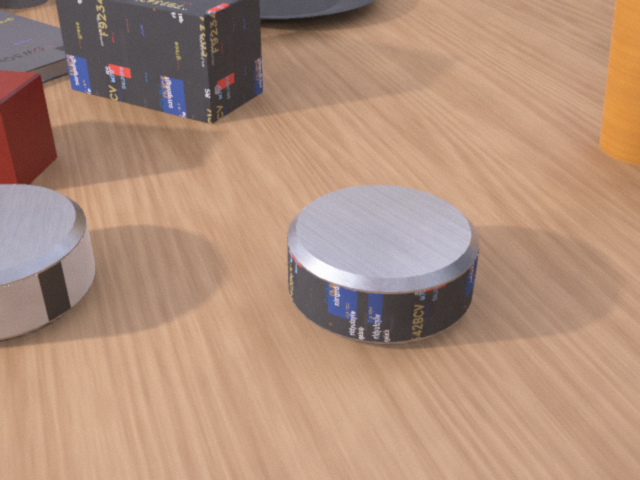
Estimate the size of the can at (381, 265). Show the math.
Physical size ≈ 8.0 cm
Edges: (288, 265), (476, 265)
Size in pixels = 476 - 288 = 188 px
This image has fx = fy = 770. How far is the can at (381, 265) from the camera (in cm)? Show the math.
Distance = focal length * physical size / size in pixels = 770 * 8.0 / 188 = 32.8 cm
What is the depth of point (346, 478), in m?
0.269
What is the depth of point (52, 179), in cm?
45.0
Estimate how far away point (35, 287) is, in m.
0.321
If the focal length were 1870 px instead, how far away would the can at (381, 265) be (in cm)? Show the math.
Distance = focal length * physical size / size in pixels = 1870 * 8.0 / 188 = 79.6 cm
